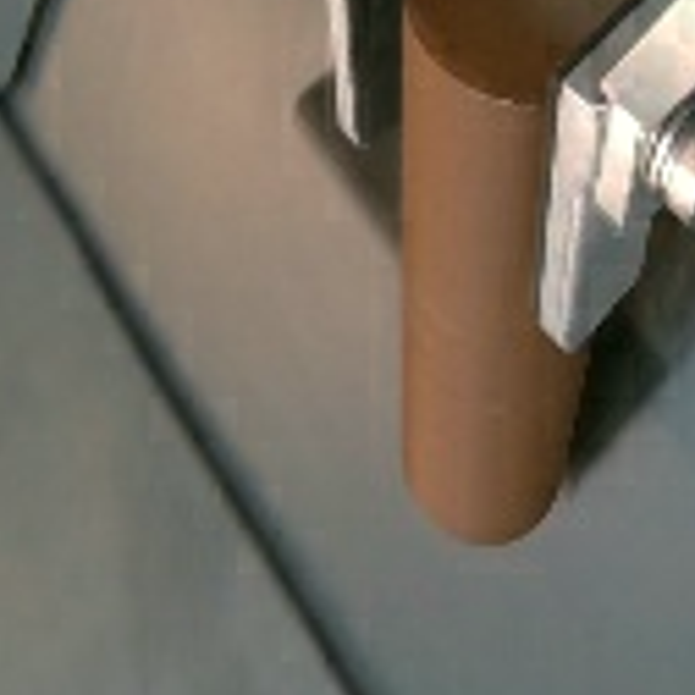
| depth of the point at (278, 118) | 31.4cm |
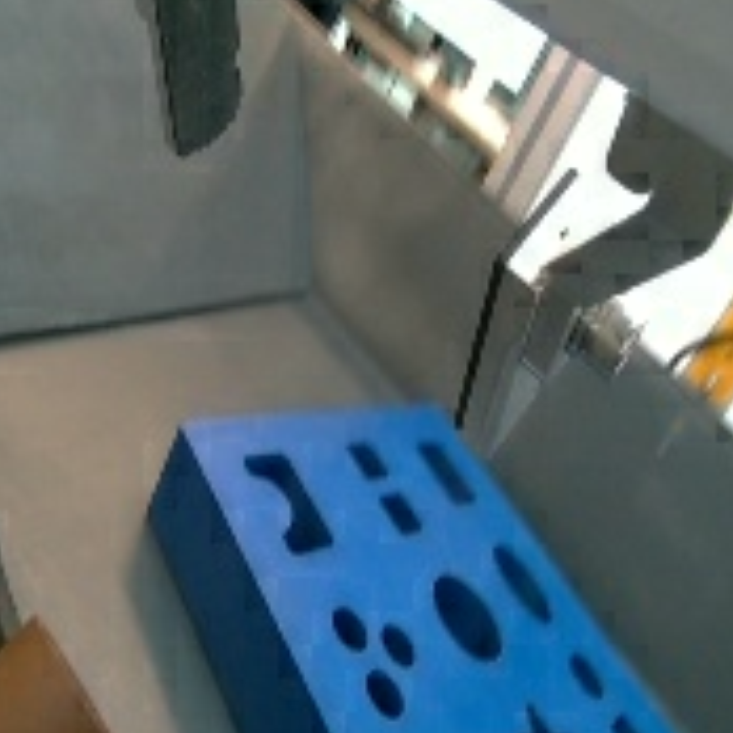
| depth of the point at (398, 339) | 59.3cm |
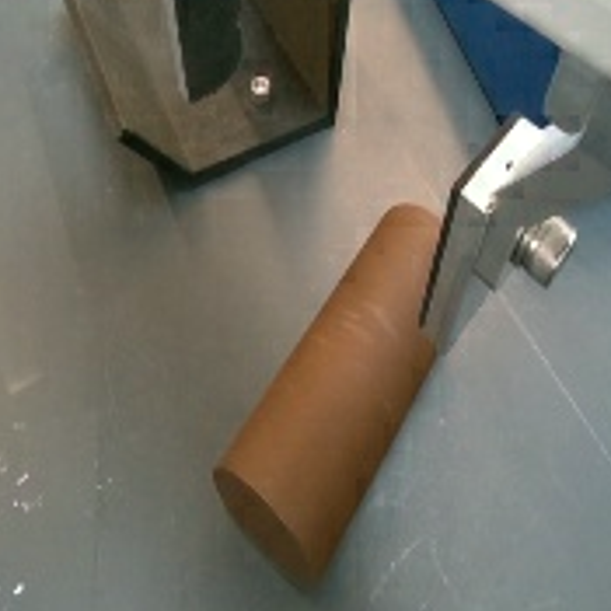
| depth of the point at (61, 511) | 18.2cm |
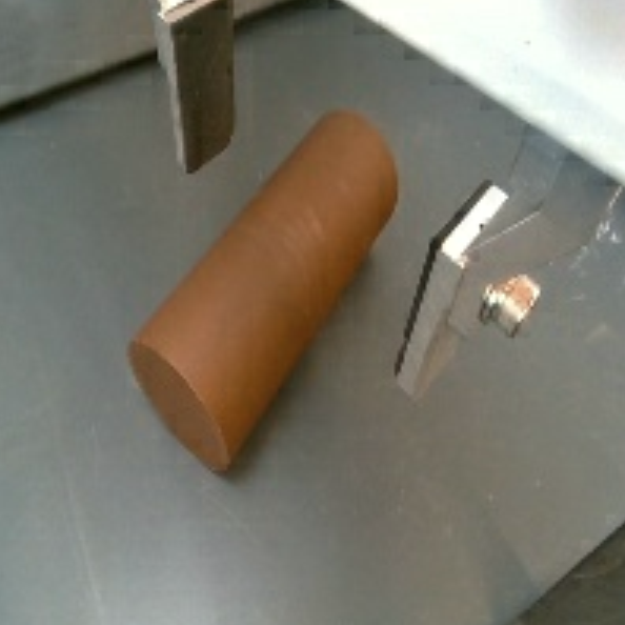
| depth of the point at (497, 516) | 15.6cm |
